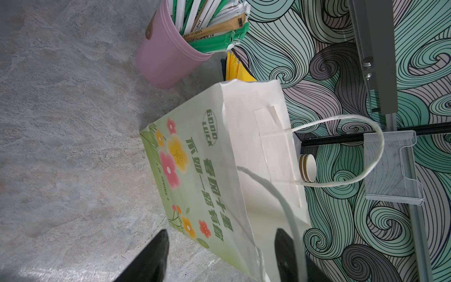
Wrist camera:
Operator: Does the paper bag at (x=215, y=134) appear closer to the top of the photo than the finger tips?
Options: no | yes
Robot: yes
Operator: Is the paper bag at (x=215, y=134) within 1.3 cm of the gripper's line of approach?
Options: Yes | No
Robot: No
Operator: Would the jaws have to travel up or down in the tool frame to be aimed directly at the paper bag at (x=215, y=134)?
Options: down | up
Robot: up
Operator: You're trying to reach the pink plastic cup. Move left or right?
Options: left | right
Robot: left
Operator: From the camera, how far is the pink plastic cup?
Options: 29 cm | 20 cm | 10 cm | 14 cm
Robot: 29 cm
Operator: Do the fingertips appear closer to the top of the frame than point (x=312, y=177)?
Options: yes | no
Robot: no
